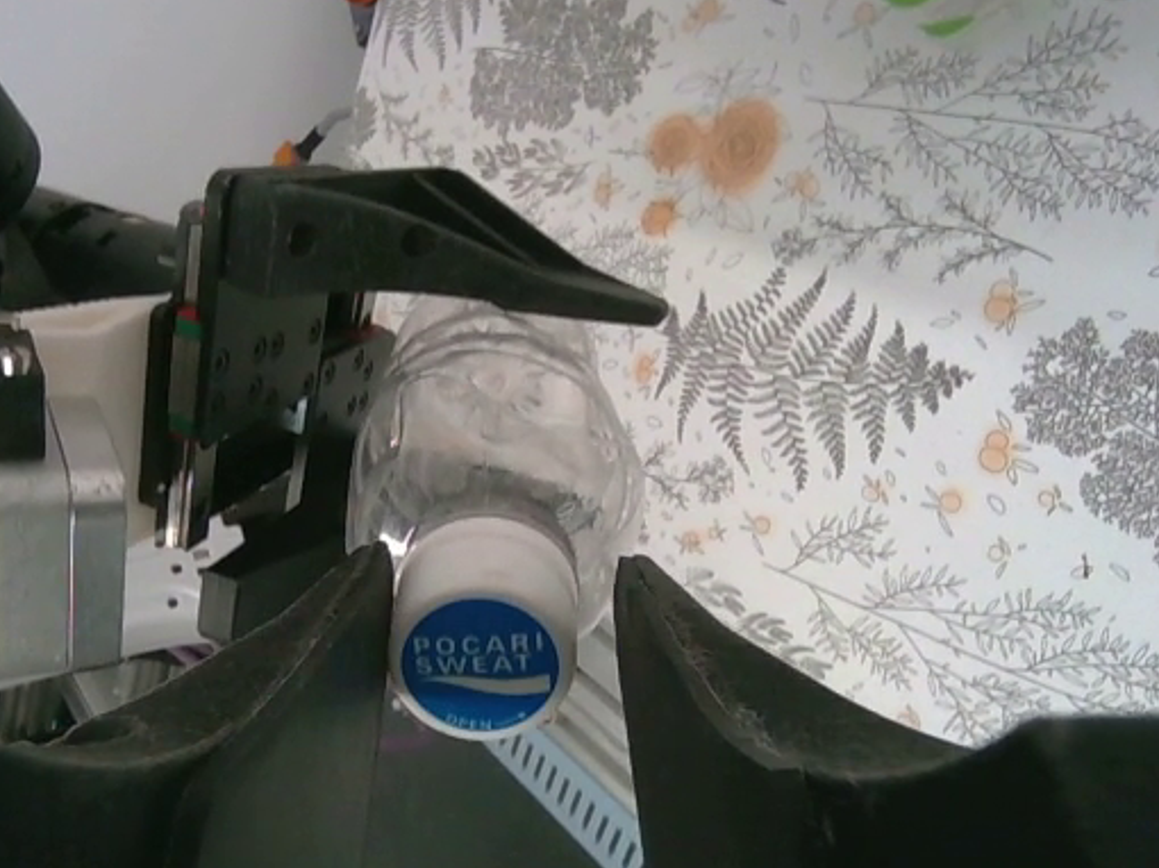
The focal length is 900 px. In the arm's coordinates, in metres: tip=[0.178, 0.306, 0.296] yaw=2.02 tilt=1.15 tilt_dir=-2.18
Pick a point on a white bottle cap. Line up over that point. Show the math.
White bottle cap: pixel (487, 610)
Going straight down, the gripper lands at: (1053, 532)
Error right in the image ≈ 0.016 m (measured in the arm's xy plane; from this camera angle, the point appears left of the landing spot)
Error up in the image ≈ -0.004 m
Image right, in the arm's axes = (cos(yaw), sin(yaw)) = (cos(2.02), sin(2.02)) = (-0.434, 0.901)
Image up, in the arm's axes = (-sin(yaw), cos(yaw)) = (-0.901, -0.434)
Move = error right * image right + error up * image up = 0.016 * (-0.434, 0.901) + (-0.004) * (-0.901, -0.434) = (-0.003, 0.016) m
New position = tip + move = (0.178, 0.306) + (-0.003, 0.016) = (0.175, 0.322) m
Length of the move = sqrt((-0.003)^2 + 0.016^2) = 0.016 m
Already lined up (within 0.02 m)? 0.016 < 0.02, so yes
